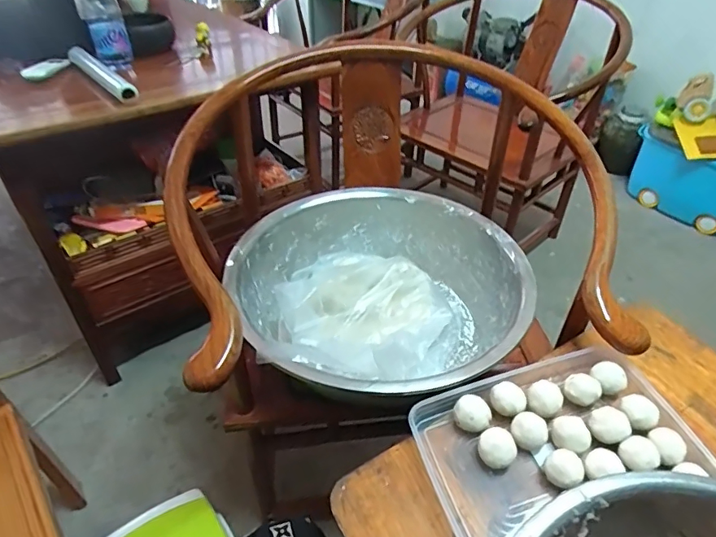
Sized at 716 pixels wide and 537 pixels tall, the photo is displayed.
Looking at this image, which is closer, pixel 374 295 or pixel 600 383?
pixel 600 383

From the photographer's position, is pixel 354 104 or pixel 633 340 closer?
pixel 633 340

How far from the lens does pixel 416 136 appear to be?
168.3 cm

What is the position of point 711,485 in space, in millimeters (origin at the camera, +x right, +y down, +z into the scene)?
(313, 191, 413)

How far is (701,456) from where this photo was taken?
1.831ft

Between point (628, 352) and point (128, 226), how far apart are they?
1.08m

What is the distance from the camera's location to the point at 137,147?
1.13 metres

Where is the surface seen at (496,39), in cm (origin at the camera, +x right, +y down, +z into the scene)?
(64.0, -105.4, 218.1)

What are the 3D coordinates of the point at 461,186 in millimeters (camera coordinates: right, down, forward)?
(399, -313, 1818)

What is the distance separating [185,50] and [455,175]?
1083mm

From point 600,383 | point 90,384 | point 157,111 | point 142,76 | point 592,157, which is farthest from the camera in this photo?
point 90,384

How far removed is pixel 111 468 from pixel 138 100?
2.655 ft

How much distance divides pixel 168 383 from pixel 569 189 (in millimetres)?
1414

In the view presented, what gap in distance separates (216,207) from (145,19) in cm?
46.1

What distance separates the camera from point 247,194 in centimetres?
112.1

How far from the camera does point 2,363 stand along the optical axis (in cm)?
131.0

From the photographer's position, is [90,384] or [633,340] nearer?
[633,340]

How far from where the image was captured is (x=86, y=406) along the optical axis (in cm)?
123.1

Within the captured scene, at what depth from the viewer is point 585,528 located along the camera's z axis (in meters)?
0.42

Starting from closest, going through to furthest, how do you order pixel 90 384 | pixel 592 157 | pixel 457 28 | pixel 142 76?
1. pixel 592 157
2. pixel 142 76
3. pixel 90 384
4. pixel 457 28

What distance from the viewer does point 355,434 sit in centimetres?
84.2

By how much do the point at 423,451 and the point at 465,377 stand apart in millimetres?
109

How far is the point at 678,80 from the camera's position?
2.07m
